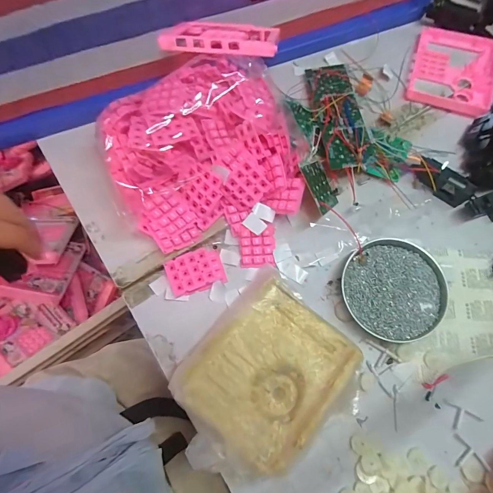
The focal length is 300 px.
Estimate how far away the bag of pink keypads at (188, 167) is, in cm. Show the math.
Endpoints: (115, 185), (286, 120)
True size ≈ 25.0 cm
Size in the image = √((286 - 115)² + (185 - 120)²) = 183 px
Distance = focal length × true size / size in the image = 300 × 25.0 / 183 = 41.0 cm
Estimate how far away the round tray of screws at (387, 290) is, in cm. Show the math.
Endpoints: (341, 290), (447, 290)
True size ≈ 14.3 cm
Size in the image = 447 - 341 = 106 px
Distance = focal length × true size / size in the image = 300 × 14.3 / 106 = 40.5 cm
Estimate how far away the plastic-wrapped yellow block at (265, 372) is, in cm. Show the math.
Endpoints: (320, 316), (192, 464)
True size ≈ 23.3 cm
Size in the image = √((320 - 192)² + (464 - 316)²) = 196 px
Distance = focal length × true size / size in the image = 300 × 23.3 / 196 = 35.7 cm
